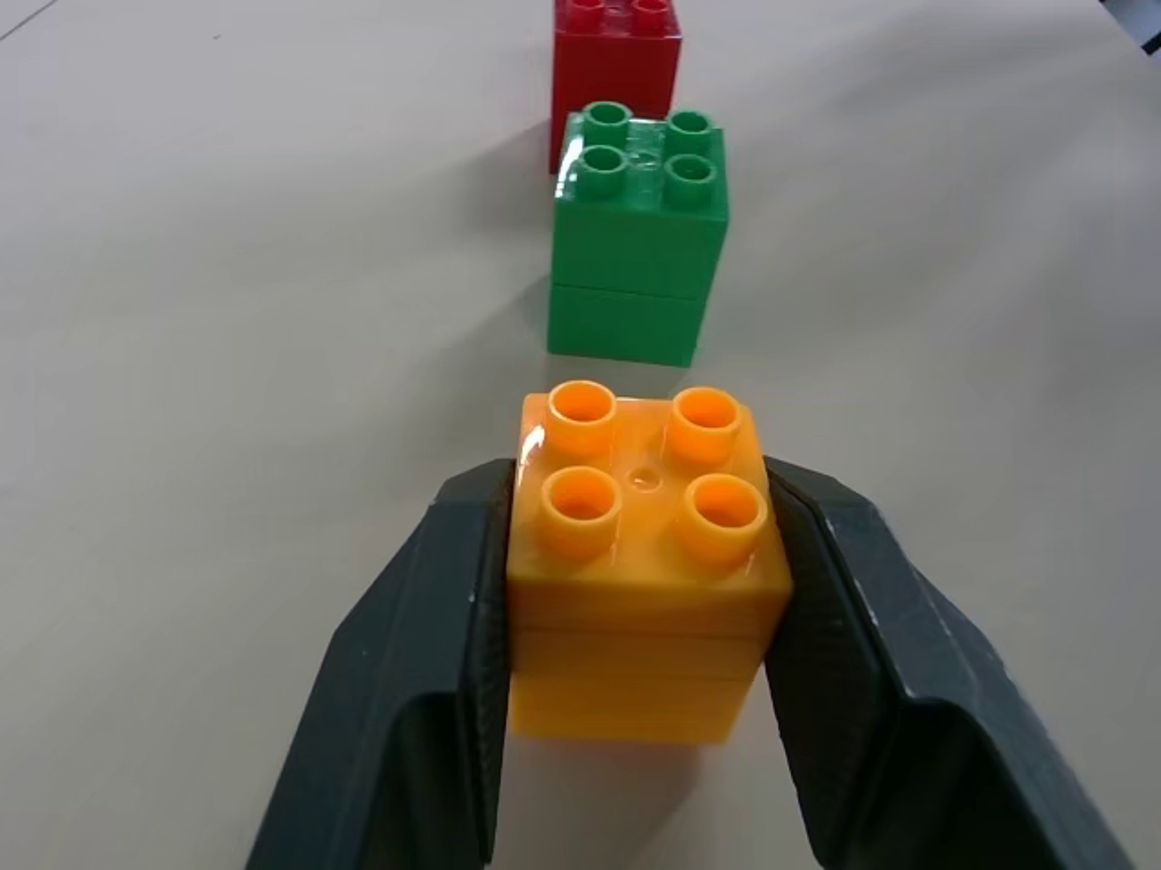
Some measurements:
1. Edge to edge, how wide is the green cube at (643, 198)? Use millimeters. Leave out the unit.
32
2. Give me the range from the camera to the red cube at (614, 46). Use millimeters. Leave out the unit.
175
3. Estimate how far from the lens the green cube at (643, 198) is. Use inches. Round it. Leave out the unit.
5
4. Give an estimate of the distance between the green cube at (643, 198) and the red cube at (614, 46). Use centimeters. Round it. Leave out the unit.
7
